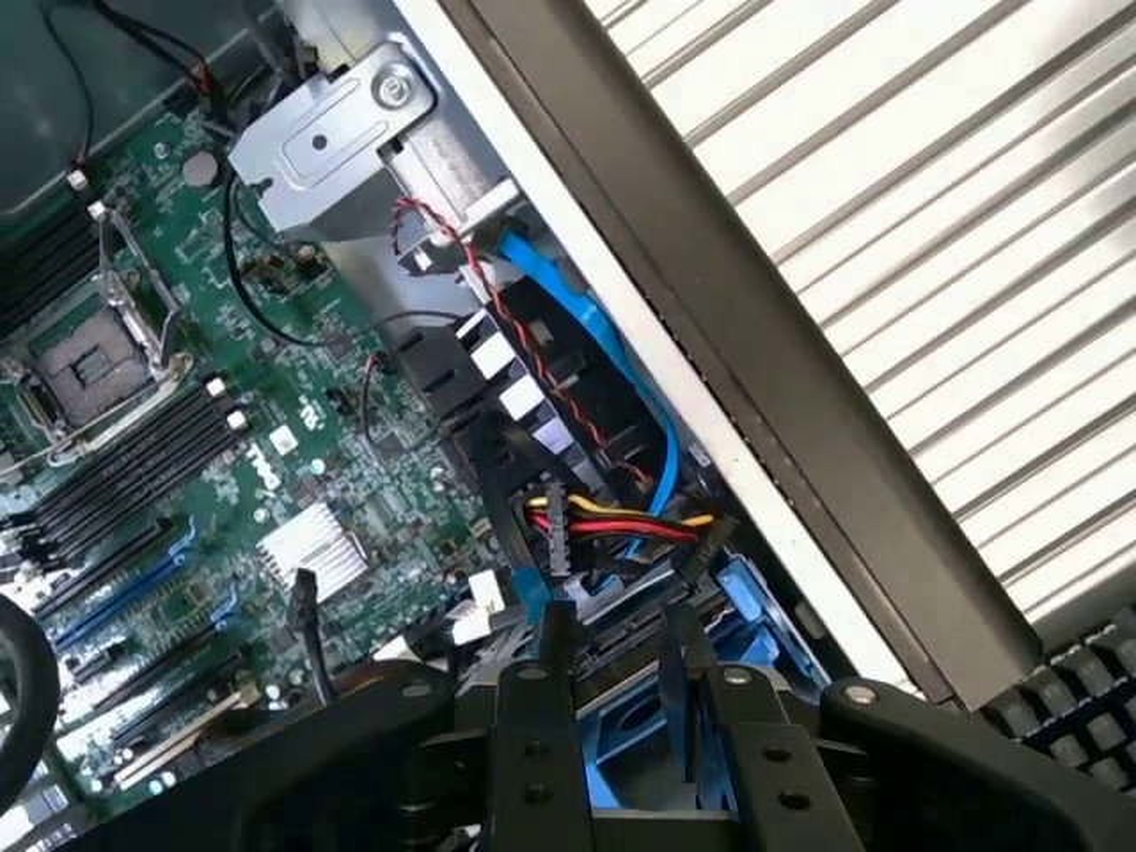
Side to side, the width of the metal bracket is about 2 inches.
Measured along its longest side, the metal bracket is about 3 inches.
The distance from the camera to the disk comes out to 9 inches.
